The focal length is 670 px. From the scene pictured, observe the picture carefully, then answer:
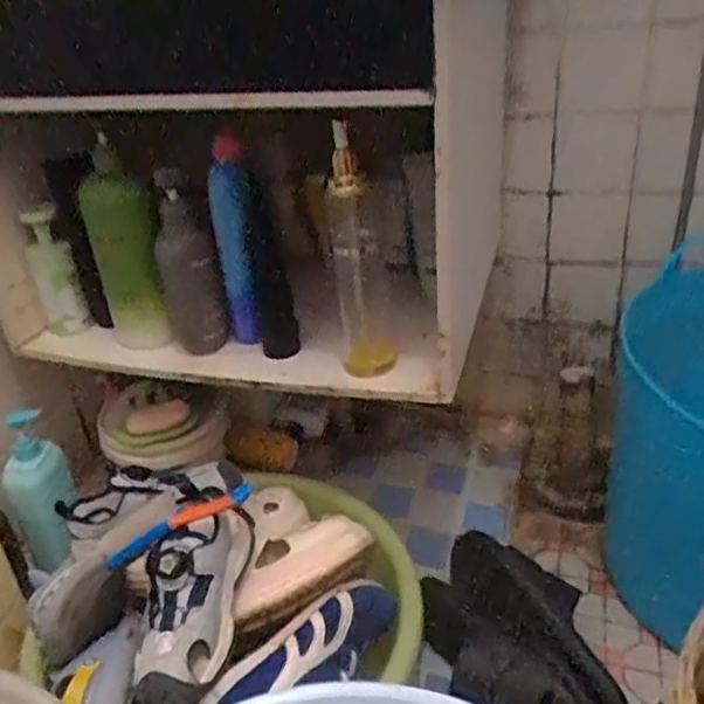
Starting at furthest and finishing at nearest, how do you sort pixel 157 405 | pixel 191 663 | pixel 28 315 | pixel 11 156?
pixel 157 405, pixel 28 315, pixel 11 156, pixel 191 663

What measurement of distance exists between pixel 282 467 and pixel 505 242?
535mm

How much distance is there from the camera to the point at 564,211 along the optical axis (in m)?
1.039

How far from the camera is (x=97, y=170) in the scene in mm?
751

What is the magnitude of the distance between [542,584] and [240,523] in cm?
36.1

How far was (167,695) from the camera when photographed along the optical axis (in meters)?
0.562

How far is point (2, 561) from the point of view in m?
0.775

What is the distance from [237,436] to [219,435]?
0.513 feet

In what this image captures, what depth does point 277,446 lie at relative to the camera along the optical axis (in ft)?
3.807

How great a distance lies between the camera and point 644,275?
102.6 centimetres

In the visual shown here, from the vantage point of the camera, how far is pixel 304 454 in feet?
3.821

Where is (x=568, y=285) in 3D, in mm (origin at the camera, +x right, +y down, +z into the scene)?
(329, -100, 1019)

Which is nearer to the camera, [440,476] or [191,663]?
[191,663]

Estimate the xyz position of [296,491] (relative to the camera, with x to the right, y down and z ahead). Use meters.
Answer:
(-0.072, 0.182, 0.877)

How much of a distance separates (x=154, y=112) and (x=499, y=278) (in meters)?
0.601

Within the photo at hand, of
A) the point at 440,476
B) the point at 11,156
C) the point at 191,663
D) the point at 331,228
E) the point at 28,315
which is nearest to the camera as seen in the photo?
the point at 191,663

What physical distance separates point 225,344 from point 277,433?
0.358 meters

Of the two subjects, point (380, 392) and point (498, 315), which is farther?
point (498, 315)

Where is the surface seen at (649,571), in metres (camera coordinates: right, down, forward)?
(0.371, 0.273, 0.838)

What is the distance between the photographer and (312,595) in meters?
0.679

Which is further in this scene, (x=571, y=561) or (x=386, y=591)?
(x=571, y=561)

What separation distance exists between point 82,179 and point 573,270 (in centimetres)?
67.4

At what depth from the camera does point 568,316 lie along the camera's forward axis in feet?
3.530
